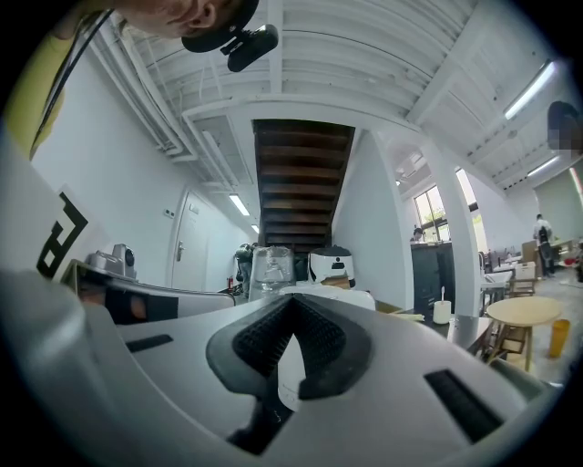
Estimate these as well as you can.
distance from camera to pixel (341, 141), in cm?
161.4 centimetres
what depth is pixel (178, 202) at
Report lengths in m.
1.940 metres
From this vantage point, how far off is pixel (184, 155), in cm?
159.7 centimetres
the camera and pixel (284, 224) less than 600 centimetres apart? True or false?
True
